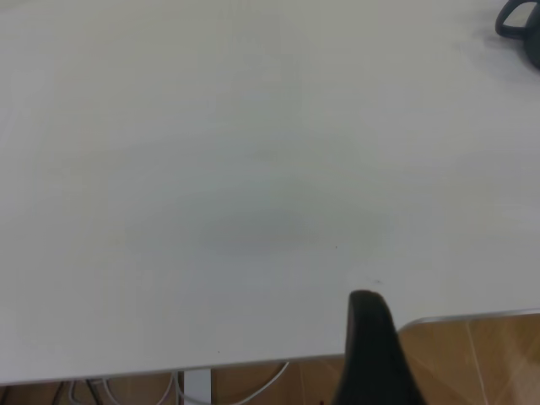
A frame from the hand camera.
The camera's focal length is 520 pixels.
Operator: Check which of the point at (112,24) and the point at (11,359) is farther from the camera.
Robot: the point at (112,24)
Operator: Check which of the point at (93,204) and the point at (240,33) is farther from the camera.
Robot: the point at (240,33)
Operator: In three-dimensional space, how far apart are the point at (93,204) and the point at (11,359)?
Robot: ~15.6 centimetres
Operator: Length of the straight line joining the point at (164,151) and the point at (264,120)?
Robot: ~10.9 centimetres
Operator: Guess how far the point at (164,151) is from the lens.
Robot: ~53.7 centimetres
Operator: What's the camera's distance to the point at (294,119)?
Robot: ~54.9 centimetres
